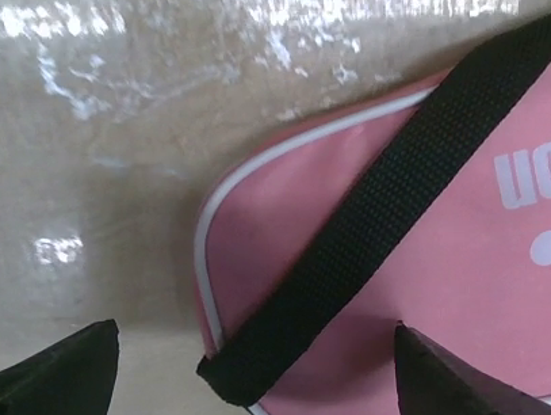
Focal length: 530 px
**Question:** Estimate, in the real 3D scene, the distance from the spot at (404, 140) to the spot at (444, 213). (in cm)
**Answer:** 2.4 cm

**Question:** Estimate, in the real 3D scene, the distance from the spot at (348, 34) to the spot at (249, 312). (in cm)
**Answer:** 8.5 cm

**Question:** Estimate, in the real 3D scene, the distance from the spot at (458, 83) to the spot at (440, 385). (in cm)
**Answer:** 8.2 cm

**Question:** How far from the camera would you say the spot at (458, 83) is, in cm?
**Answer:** 14.4 cm

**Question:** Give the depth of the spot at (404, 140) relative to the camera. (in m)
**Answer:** 0.142 m

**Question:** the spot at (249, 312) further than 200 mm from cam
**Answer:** no

